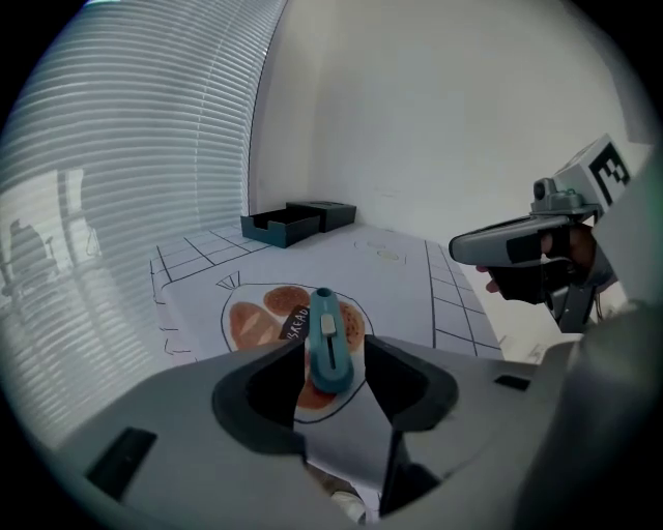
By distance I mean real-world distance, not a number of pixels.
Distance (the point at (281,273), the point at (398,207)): 48.5 centimeters
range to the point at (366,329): 14.1 centimeters
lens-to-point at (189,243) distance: 26.5 centimeters
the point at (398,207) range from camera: 52.0 centimeters
